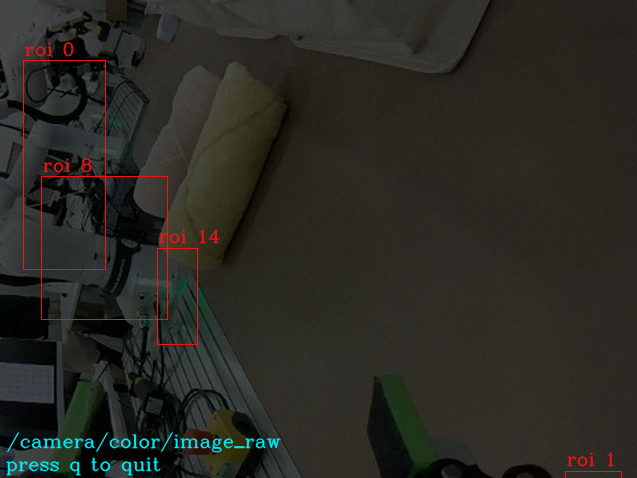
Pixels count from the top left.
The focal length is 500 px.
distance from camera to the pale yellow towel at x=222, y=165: 52.0cm
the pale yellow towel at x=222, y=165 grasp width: 7.8cm
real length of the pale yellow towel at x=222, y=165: 21.8cm
